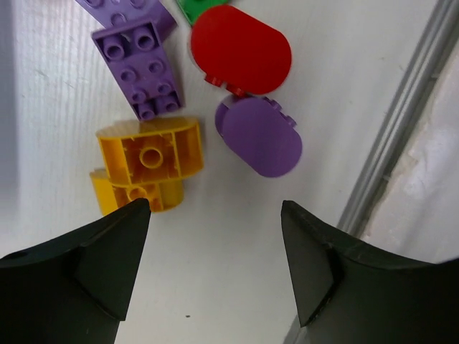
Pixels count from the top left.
Is the green lego at (188, 11) located on the left relative to the gripper in this image? Answer yes or no. Answer: Yes
Along the approach axis only, how far from the fingertips to the green lego at (188, 11)? Use a full sentence. Answer: In the pointing direction, the distance still to close between the jaws and the green lego at (188, 11) is 10.0 centimeters.
